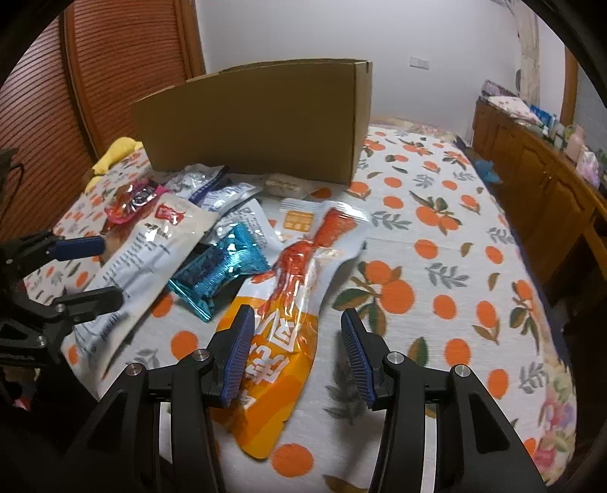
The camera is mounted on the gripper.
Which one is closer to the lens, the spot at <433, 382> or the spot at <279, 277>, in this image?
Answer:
The spot at <433, 382>
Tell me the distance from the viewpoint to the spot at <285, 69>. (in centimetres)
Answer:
Approximately 15.0 centimeters
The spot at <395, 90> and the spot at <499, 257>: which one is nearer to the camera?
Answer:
The spot at <499, 257>
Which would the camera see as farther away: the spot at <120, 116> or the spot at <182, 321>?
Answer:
The spot at <120, 116>
